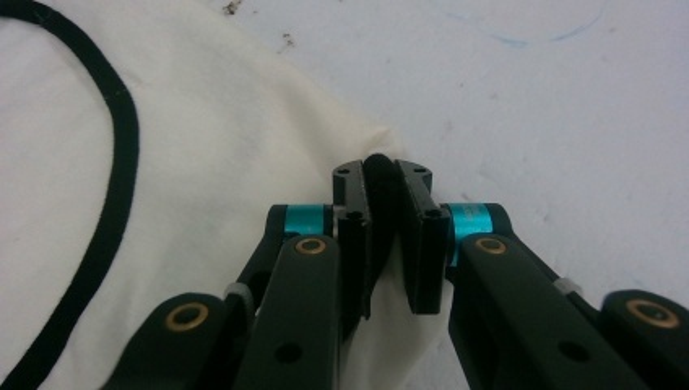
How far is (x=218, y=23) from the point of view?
14.7 centimetres

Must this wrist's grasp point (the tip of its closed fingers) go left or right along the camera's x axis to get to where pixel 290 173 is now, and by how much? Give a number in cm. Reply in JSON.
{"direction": "left", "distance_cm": 2.7}

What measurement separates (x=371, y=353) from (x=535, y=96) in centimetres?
10.7

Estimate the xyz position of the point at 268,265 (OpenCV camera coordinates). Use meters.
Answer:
(-0.016, 0.015, 0.076)

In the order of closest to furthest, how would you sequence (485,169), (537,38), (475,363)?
(475,363), (485,169), (537,38)

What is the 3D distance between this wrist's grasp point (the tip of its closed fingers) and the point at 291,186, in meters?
0.028

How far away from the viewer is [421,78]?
13.4 cm

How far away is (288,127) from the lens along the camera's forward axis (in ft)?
0.416

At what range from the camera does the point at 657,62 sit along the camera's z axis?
134 millimetres

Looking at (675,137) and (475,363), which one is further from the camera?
(675,137)

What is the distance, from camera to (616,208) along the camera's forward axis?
0.113 meters

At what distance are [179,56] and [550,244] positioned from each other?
151 mm

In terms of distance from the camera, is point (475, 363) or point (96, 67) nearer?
point (475, 363)

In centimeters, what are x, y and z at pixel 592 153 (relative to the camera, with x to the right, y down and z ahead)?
(8.5, -1.4, 12.1)

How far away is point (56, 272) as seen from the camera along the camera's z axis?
0.108 metres

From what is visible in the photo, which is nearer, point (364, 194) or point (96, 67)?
point (364, 194)

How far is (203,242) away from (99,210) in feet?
0.125

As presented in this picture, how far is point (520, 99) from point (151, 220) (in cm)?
13.5

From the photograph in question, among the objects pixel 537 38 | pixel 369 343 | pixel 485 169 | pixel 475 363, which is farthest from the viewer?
pixel 537 38

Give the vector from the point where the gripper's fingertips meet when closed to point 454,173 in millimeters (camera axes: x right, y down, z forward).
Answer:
(28, -14, 7)

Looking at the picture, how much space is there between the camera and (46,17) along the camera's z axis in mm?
146

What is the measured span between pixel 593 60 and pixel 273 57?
125mm

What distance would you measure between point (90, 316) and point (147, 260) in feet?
0.070

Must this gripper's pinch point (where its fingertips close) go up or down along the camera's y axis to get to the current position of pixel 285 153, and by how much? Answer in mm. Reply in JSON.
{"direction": "up", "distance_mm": 21}

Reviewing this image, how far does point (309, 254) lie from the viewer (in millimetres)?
70

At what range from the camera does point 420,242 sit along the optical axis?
3.07 inches

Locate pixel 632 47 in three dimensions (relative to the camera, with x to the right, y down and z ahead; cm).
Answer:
(11.3, -5.7, 13.7)
